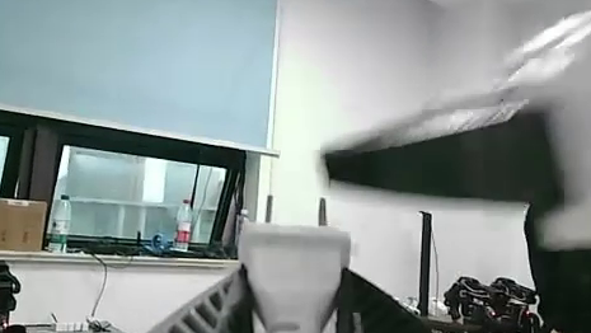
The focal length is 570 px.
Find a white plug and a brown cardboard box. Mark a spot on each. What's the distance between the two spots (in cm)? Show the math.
White plug: pixel (295, 265), depth ≈ 12.0 cm
Brown cardboard box: pixel (15, 220), depth ≈ 170.1 cm
Offset across the image ≈ 84.9 cm
Depth offset = 170.1 − 12.0 = 158.1 cm
Distance = √(offset across the image² + depth offset²) = √(84.9² + 158.1²) = 179.5 cm
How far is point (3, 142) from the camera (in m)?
1.683
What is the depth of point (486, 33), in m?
2.601
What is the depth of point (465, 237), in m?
2.606
